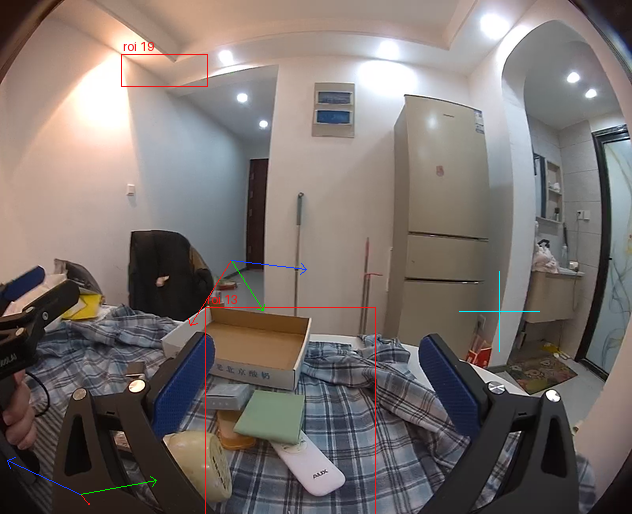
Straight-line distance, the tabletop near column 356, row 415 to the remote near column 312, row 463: 0.109 m.
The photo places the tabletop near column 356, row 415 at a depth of 0.275 m.
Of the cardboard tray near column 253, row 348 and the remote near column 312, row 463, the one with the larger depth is the cardboard tray.
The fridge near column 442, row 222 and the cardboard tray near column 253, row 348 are 1.163 m apart.
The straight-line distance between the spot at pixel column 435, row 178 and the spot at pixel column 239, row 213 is 3.695 m.
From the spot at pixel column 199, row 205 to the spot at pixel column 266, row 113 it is 1.539 m.
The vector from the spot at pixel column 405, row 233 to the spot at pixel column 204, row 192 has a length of 2.710 m.
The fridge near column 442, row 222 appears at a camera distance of 1.171 m.
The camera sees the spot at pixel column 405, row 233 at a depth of 1.300 m.
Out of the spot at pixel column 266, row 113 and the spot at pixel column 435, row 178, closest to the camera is the spot at pixel column 435, row 178.
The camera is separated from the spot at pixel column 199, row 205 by 2.862 m.
